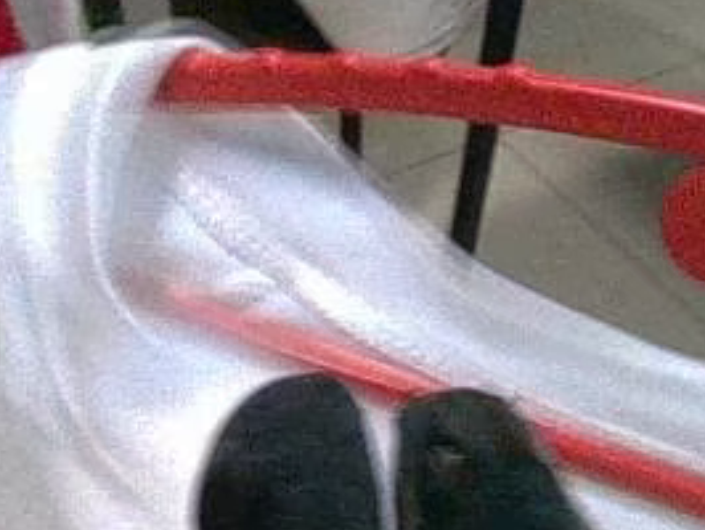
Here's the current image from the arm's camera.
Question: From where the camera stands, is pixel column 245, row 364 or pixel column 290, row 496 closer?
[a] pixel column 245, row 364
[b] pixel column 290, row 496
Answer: b

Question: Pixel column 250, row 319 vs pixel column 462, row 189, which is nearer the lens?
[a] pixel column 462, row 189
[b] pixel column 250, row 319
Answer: b

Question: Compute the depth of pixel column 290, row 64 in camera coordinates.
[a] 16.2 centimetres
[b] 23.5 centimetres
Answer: a

